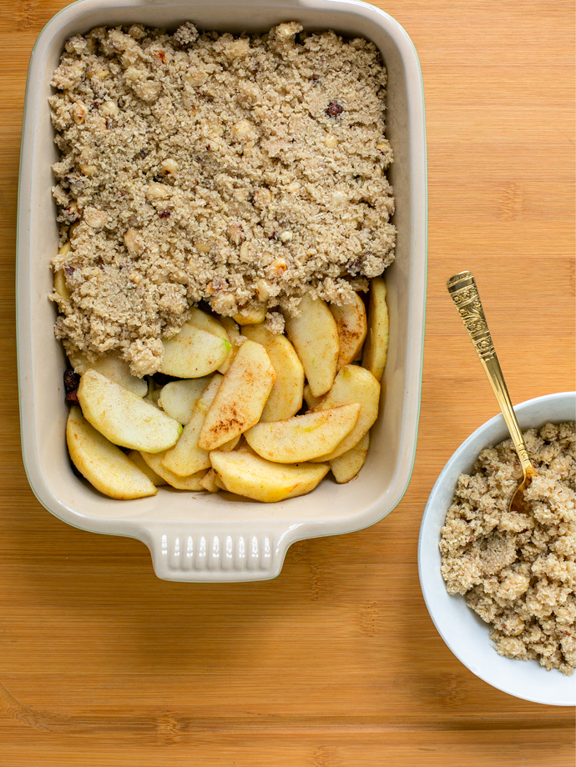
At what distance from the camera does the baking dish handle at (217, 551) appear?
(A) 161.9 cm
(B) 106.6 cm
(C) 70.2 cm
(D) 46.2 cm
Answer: (D) 46.2 cm
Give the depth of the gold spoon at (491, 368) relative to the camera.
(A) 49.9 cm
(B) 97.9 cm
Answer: (A) 49.9 cm
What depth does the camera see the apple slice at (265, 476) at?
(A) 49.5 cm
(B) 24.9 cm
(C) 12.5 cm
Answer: (A) 49.5 cm
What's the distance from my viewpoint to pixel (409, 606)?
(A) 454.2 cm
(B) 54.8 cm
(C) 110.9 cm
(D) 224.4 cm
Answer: (B) 54.8 cm
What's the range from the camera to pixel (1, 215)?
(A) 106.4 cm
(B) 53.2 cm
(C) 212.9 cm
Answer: (B) 53.2 cm
